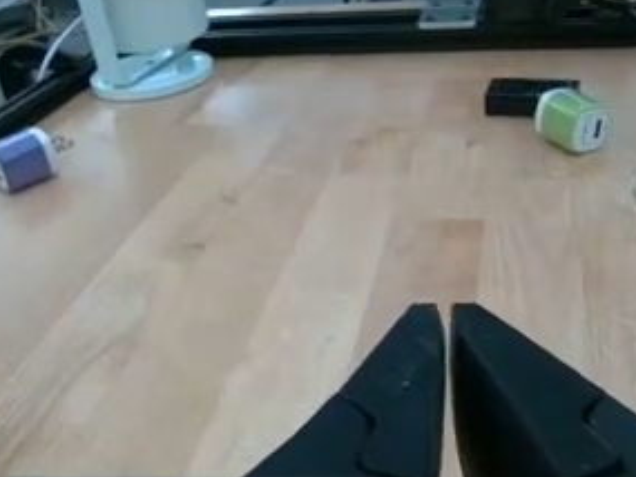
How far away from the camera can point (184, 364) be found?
1.002 ft

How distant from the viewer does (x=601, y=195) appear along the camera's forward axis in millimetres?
378

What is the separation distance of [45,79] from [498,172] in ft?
1.276

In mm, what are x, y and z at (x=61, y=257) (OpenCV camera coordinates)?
(-134, 9, 391)

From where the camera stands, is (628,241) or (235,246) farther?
(235,246)

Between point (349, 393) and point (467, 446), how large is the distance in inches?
1.04

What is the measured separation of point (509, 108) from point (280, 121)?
0.161 meters

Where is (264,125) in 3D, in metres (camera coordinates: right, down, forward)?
(-0.037, -0.080, 0.514)

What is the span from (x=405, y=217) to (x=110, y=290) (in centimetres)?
15.2

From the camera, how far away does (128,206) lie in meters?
0.433

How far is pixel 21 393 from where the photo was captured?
302 mm

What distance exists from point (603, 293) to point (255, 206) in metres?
0.196

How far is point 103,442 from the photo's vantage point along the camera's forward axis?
0.273 metres

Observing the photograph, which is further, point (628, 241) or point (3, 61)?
point (3, 61)

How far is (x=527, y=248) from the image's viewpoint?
0.343 meters

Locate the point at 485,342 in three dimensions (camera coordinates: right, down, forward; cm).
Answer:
(2.1, 1.3, 8.9)

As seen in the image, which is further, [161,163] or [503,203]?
[161,163]

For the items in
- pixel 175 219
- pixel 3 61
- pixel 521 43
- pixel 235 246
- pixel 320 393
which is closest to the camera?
pixel 320 393

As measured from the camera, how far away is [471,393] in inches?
3.47

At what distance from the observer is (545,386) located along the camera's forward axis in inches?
2.98

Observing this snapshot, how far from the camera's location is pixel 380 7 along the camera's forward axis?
2.241ft

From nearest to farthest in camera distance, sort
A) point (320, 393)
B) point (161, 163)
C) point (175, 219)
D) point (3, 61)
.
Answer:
point (320, 393), point (175, 219), point (161, 163), point (3, 61)

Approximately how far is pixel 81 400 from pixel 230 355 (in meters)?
0.060
